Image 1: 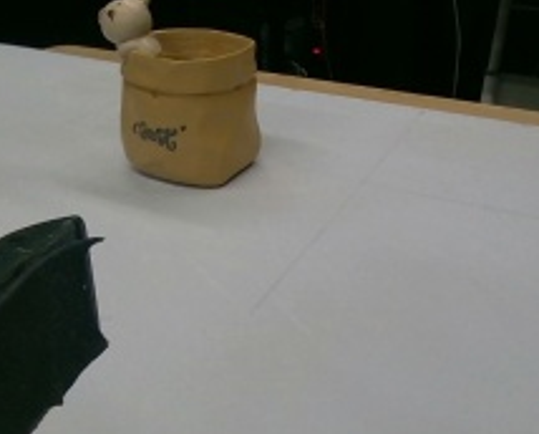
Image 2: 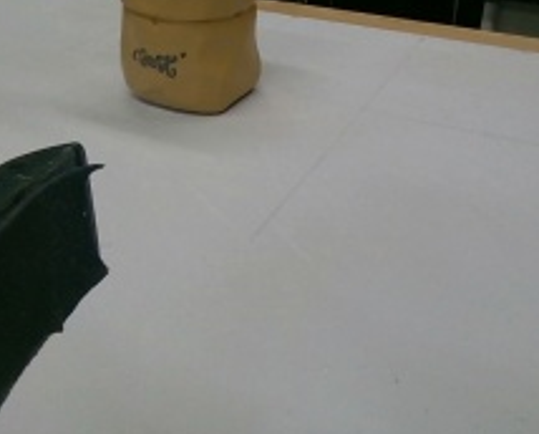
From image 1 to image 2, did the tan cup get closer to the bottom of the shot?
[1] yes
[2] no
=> 2
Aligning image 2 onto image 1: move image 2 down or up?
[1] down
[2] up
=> 1
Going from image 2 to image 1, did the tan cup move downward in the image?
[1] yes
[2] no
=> 1
